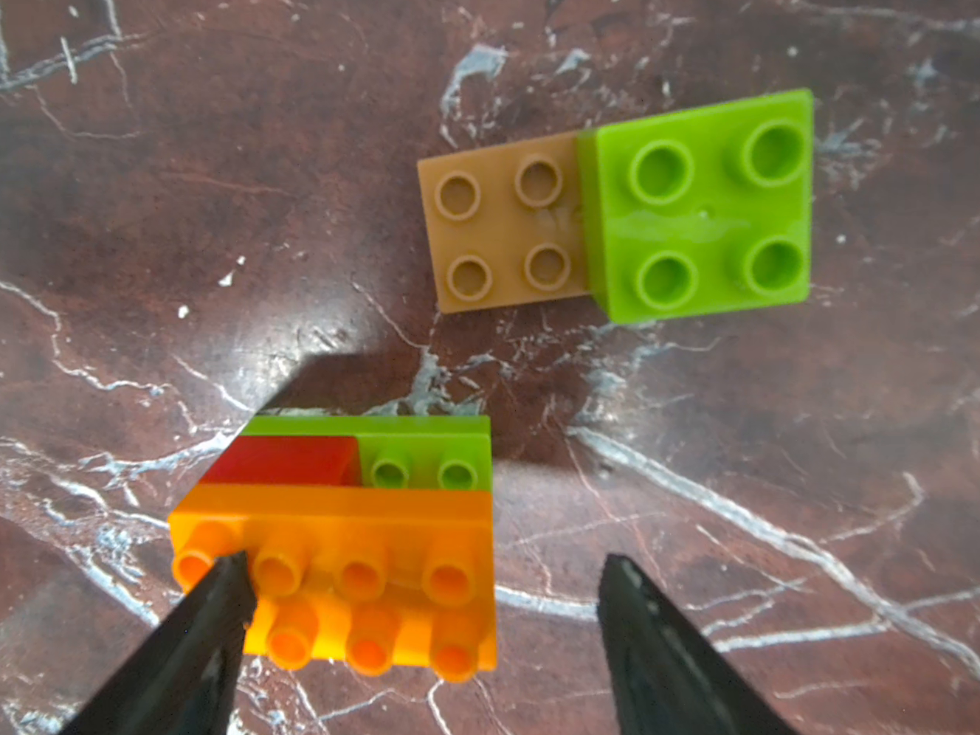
(1) The tan studded brick at (498, 221): how do the jaws need to move on all three axes to get there?
Solution: To get to the tan studded brick at (498, 221): 15 mm to the right, 54 mm up and 37 mm forward.
(2) Quick check: the orange oblong studded brick at (339, 553) or the lime green square brick at (706, 206), which is closer to the claw?
Solution: Looks like the orange oblong studded brick.
(3) Is the red brick at (293, 460) less than 20 mm away from the gripper tips or not? Reply YES or NO.
Solution: NO
(4) Robot, how far are your fingertips from the lime green studded brick at (421, 467)?
Solution: Distance is 27 mm.
